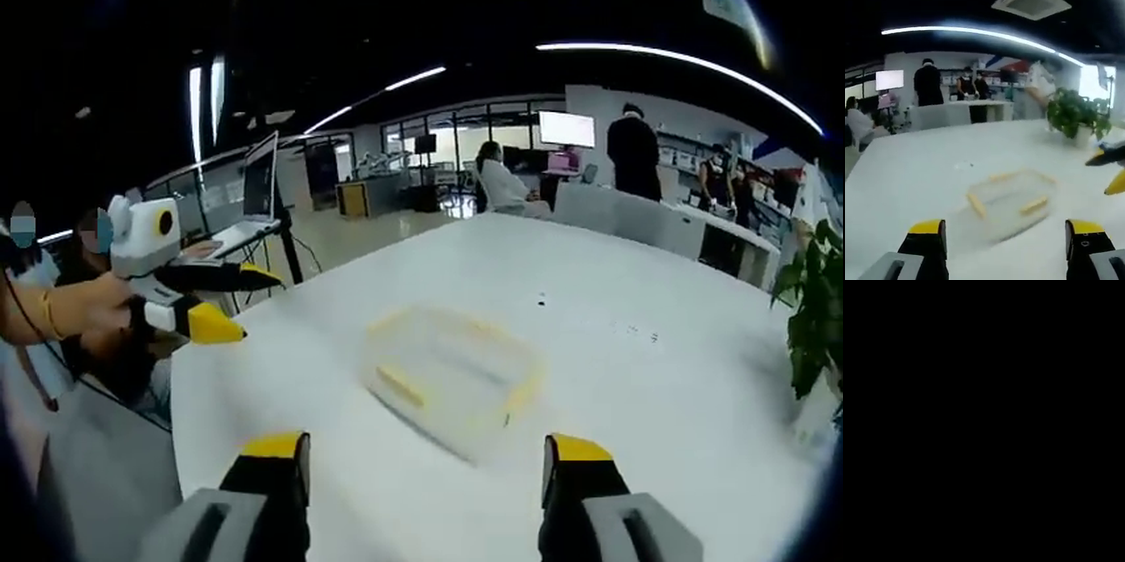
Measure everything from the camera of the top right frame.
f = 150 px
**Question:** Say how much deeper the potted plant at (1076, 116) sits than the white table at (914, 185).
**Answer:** roughly 9 in

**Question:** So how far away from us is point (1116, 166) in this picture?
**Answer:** roughly 18 in

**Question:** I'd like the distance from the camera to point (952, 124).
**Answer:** roughly 43 in

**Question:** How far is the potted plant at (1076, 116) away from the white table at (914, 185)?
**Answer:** roughly 28 in

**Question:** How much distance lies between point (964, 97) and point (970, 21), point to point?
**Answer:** roughly 85 in

